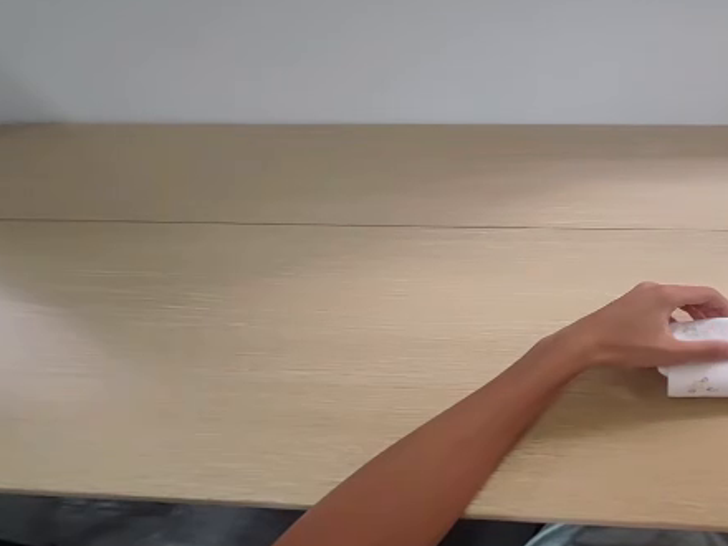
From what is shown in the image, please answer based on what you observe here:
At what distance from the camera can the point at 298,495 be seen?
40.4 centimetres

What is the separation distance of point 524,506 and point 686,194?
1.622ft

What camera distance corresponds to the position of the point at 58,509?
1.457 m

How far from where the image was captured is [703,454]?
0.285 meters

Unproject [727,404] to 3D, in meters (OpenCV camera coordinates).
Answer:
(0.238, 0.125, 0.302)

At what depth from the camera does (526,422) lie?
33.4 centimetres

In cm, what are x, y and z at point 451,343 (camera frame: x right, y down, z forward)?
(6.9, 8.3, 48.7)

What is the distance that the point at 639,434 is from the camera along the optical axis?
320mm

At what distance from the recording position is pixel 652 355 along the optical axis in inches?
12.43

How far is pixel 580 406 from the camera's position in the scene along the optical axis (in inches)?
14.18

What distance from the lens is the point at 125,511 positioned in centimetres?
140.1

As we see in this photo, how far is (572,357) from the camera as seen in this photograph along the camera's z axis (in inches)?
13.06

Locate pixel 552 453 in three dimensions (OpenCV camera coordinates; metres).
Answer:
(0.114, 0.164, 0.340)

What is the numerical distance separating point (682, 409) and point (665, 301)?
0.107 metres
